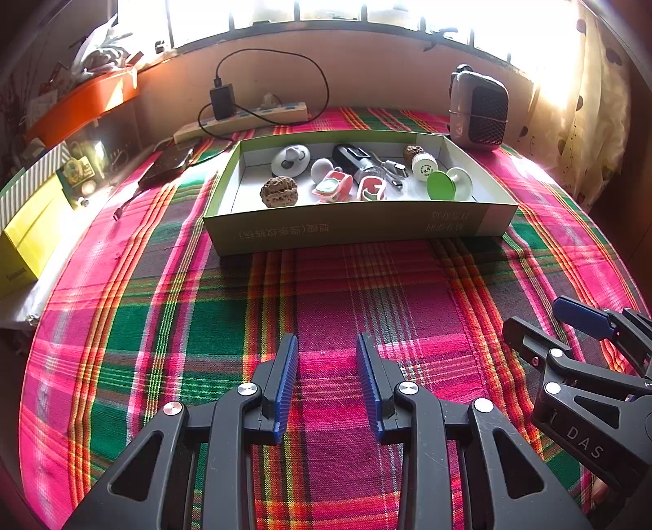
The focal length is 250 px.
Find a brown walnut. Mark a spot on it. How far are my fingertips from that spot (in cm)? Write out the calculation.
Where the fingertips would meet: pixel (325, 342), depth: about 13.1 cm
Brown walnut: pixel (279, 192), depth: about 18.0 cm
Forward = object depth - fingertip depth = 18.0 - 13.1 = 4.9 cm
Right of the fingertips: about -3.5 cm
Down from the fingertips: about -9.9 cm
Distance = sqrt(forward^2 + right^2 + down^2) = sqrt(4.9^2 + (-3.5)^2 + (-9.9)^2) = 11.6 cm
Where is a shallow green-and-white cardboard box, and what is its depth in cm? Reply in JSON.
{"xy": [351, 228], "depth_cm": 16.2}
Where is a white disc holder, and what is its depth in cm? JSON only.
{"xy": [290, 159], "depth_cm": 22.4}
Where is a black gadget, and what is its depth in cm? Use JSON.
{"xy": [353, 157], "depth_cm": 22.1}
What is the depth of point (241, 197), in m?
0.216
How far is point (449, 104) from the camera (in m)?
0.460
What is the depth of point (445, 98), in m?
0.447
